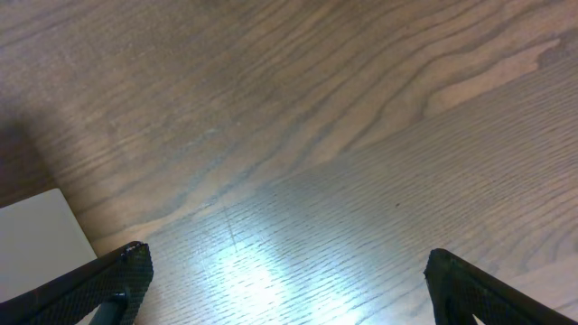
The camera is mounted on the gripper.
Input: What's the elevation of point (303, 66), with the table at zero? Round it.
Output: 0.00m
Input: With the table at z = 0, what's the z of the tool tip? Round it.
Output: 0.16m
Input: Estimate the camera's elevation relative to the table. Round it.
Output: 0.25m
